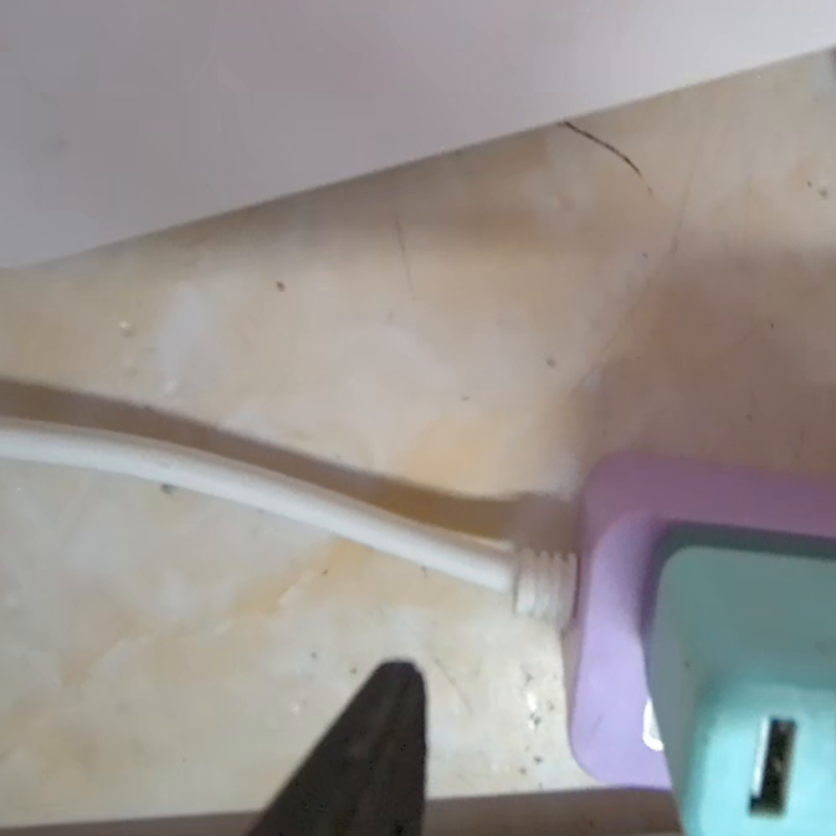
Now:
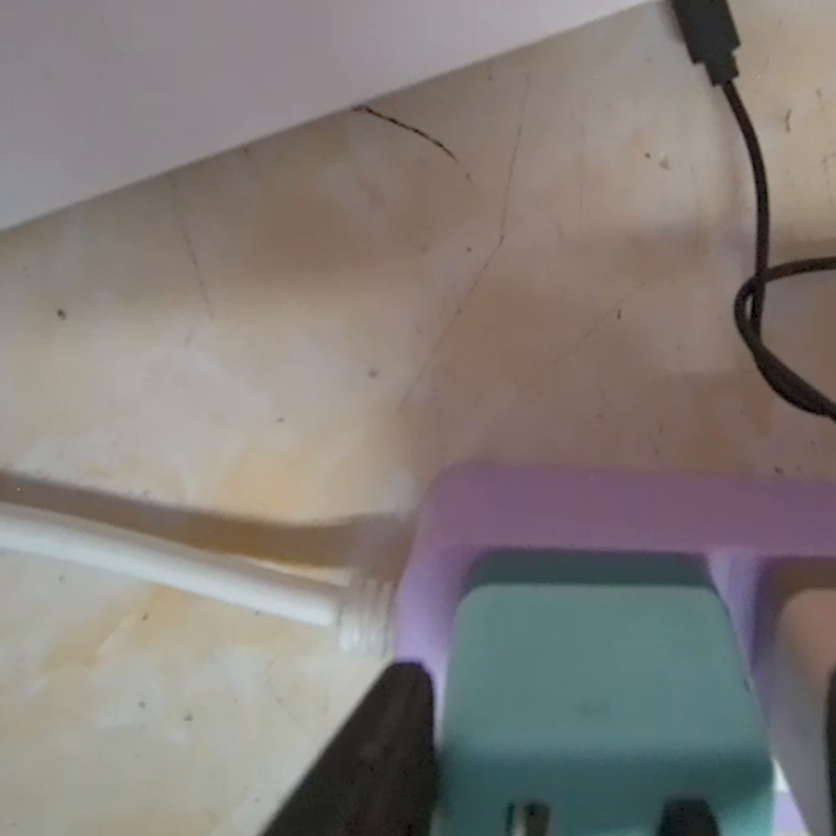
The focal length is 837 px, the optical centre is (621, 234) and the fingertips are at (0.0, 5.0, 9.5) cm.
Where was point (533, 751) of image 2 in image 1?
[787, 677]
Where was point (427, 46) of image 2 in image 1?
[642, 70]
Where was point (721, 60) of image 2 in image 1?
out of view
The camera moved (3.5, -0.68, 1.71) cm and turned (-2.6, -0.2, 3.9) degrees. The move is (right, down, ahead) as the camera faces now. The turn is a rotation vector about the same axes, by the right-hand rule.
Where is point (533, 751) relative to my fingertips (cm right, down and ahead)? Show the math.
In image 1: (787, 677)
Lens distortion: small
Without the rotation = (787, 677) rotated by (2.6, 0.2, -3.9) degrees = (814, 618)
Parallax in x = 814 - 533 = 281 px
Pixels from centre = 814 - 621 = 193 px
Depth = (focal length * move right - pixels from centre * move ahead) / parallax = (837 * 3.5 - 193 * 1.71) / 281 = (2929.5 - 330.03) / 281 = 2599.47 / 281 = 9.3 cm
Right of the camera ~ -1.0 cm
Down from the camera ~ 5.4 cm
From the fingertips = (right, down, depth) - fingertips = (-1.0, 5.4, 9.3) - (0.0, 5.0, 9.5) = (-1.0, 0.4, -0.2) cm
If I closed now, would that point be between the fingertips? yes
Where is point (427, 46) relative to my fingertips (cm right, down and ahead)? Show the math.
In image 1: (642, 70)
Lens distortion: small
Without the rotation = (642, 70) rotated by (2.6, 0.2, -3.9) degrees = (633, 29)
Parallax in x = 633 - 427 = 206 px
Pixels from centre = 633 - 621 = 12 px
Depth = (focal length * move right - pixels from centre * move ahead) / parallax = (837 * 3.5 - 12 * 1.71) / 206 = (2929.5 - 20.52) / 206 = 2908.98 / 206 = 14.1 cm
Right of the camera ~ -3.3 cm
Down from the camera ~ -3.0 cm
From the fingertips = (right, down, depth) - fingertips = (-3.3, -3.0, 14.1) - (0.0, 5.0, 9.5) = (-3.3, -8.0, 4.6) cm
If I closed now, would that point be between the fingertips? no
